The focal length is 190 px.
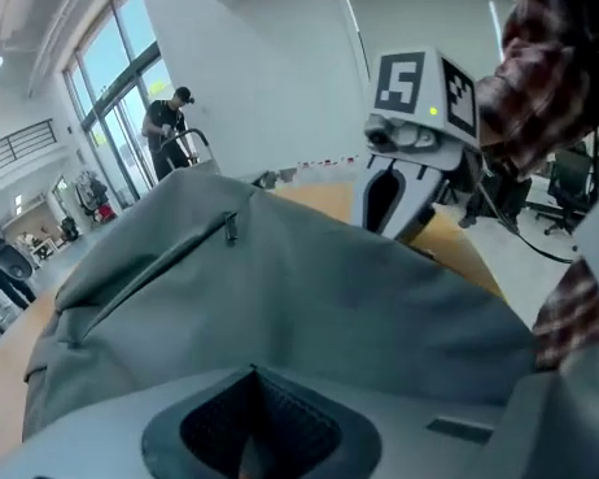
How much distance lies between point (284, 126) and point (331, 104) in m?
0.60

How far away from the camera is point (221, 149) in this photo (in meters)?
2.57

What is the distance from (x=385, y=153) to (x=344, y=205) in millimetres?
222

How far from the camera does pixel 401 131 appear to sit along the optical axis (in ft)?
0.54

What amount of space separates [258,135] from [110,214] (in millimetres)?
4492

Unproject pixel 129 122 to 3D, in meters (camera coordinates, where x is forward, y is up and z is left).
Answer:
(2.773, 2.561, 3.222)

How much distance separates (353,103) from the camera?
205.6 cm

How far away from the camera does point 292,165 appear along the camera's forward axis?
8.374 feet

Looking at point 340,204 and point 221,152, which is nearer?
point 340,204

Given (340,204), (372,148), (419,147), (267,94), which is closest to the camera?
(419,147)

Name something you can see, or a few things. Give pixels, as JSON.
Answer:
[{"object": "grey fabric", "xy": [332, 297]}]

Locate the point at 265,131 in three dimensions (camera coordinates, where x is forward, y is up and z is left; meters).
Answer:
(2.382, 1.395, 0.387)

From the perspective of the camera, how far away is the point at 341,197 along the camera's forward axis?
0.45m

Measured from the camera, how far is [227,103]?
7.311 feet

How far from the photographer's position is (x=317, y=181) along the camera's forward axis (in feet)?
8.21

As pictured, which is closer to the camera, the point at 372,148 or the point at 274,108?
the point at 372,148

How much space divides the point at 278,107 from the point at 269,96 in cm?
17.0

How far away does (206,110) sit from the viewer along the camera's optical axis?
2.30 metres
